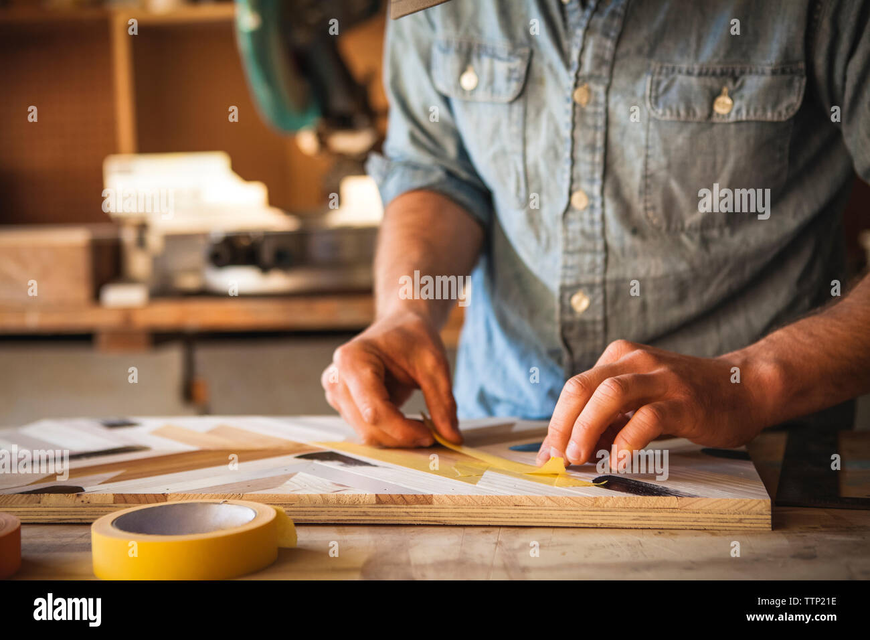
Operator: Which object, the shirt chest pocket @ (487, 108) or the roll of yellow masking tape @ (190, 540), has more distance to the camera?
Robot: shirt chest pocket
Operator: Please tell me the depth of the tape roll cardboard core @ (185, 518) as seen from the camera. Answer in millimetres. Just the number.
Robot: 712
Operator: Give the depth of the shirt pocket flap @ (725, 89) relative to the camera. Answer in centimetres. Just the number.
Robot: 99.1
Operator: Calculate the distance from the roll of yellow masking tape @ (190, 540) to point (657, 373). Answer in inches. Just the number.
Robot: 12.4
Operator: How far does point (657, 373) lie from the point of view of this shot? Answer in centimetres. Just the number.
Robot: 80.7
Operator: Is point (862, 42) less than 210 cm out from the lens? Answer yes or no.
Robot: yes
